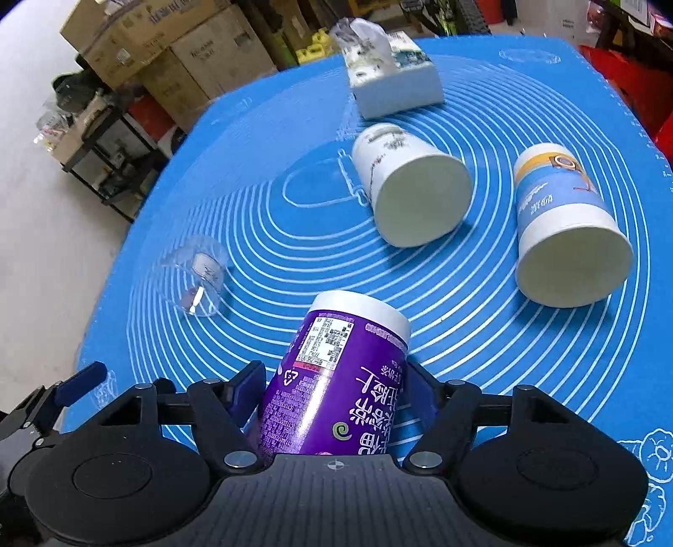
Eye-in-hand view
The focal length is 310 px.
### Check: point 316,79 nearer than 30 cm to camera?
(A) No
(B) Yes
(A) No

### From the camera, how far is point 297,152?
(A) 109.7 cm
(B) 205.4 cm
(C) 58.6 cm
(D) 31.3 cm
(D) 31.3 cm

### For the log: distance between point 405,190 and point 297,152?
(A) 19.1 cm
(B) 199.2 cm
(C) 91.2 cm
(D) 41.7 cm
(A) 19.1 cm

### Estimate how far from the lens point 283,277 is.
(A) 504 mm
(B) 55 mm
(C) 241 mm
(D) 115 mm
(C) 241 mm

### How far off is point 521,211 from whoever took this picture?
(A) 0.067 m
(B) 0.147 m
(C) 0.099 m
(B) 0.147 m

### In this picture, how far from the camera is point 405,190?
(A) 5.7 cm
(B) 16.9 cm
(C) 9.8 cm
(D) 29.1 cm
(B) 16.9 cm

